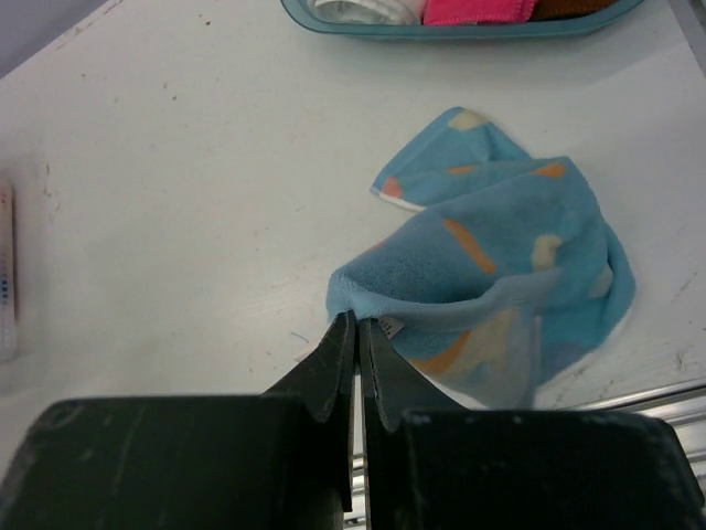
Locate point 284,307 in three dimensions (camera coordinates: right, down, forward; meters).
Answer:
(-0.088, 0.040, 0.493)

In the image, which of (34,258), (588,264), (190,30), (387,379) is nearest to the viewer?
(387,379)

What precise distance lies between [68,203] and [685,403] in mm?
781

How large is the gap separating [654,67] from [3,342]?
88.3 cm

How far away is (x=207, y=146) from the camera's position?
0.549 metres

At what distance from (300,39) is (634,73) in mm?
356

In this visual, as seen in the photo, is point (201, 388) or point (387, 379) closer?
point (387, 379)

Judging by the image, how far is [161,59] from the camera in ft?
1.930

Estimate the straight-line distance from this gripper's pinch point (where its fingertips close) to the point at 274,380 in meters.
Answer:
0.371

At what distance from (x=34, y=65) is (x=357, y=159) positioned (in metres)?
0.596

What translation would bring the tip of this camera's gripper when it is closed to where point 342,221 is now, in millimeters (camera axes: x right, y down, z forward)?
(-20, -73, 326)

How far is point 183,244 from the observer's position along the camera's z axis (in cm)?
55.1

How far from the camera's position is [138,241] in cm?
57.9

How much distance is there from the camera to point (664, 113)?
375 millimetres

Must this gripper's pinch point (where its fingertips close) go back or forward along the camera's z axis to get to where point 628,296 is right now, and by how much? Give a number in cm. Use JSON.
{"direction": "forward", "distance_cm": 20.7}

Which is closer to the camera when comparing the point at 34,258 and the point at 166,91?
the point at 166,91

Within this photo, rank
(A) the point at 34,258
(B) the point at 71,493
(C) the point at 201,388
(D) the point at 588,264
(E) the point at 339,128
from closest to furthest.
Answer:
(B) the point at 71,493 → (D) the point at 588,264 → (E) the point at 339,128 → (C) the point at 201,388 → (A) the point at 34,258

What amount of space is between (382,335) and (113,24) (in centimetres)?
73.4

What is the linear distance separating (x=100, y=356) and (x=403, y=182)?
1.548 feet

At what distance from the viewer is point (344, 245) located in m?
0.473

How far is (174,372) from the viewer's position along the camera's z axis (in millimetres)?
541

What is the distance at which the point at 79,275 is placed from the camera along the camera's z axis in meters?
0.613

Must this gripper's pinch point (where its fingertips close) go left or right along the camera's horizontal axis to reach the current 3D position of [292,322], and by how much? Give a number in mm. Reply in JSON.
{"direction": "left", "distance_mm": 76}

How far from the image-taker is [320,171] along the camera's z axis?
489 millimetres

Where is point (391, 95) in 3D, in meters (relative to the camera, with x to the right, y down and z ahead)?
(0.031, -0.190, 0.466)

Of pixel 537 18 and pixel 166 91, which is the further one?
pixel 166 91

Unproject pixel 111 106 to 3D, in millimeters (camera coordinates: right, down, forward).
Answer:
(-359, -237, 616)
